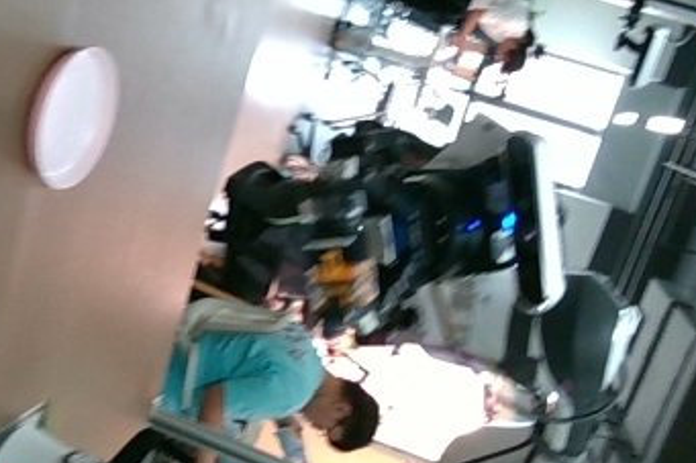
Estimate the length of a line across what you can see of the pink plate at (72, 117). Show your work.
Real size ≈ 18.1 cm
Edge pixels: (55, 186), (89, 47)
Size in pixels = √((89 - 55)² + (186 - 47)²) = 143 px
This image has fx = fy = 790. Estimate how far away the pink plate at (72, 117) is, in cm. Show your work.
Depth = focal length × real size / size in pixels = 790 × 18.1 / 143 = 100.0 cm
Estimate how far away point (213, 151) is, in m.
1.647
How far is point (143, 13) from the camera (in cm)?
112.7
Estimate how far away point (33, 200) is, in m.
1.006
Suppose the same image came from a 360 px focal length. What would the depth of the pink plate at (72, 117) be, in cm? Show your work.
Depth = focal length × real size / size in pixels = 360 × 18.1 / 143 = 45.6 cm
